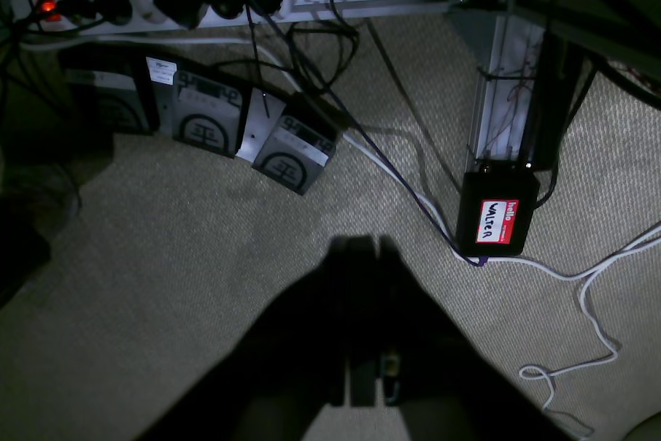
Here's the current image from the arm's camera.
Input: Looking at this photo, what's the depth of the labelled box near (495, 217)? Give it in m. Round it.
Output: around 0.49 m
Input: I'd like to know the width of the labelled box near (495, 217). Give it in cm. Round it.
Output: around 9 cm
